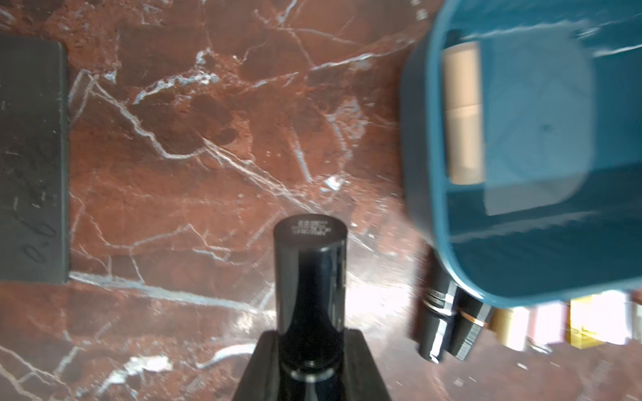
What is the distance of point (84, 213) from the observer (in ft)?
0.582

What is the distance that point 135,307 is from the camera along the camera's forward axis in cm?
19.2

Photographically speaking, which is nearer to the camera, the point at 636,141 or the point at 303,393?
the point at 303,393

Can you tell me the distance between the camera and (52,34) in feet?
0.516

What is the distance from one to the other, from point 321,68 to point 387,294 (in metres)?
0.161

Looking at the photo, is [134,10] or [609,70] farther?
[609,70]

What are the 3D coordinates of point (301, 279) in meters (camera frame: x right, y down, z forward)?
(-0.005, 0.019, 0.072)

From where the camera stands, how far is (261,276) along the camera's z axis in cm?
20.0

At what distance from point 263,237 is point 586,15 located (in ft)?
0.872

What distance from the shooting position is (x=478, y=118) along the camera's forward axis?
0.590ft

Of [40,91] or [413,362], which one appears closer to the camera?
[40,91]

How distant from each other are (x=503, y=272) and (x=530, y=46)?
0.147 metres

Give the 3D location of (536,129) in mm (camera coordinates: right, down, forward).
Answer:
(158, -49, 204)

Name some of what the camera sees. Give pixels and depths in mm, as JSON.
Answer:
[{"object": "black lipstick", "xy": [309, 276], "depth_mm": 71}, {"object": "storage box", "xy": [425, 124], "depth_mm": 138}]

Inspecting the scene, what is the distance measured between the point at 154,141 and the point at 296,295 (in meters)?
0.157

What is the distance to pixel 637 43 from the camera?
0.662 ft

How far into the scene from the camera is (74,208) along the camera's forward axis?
6.93 inches

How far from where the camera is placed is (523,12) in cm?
17.6
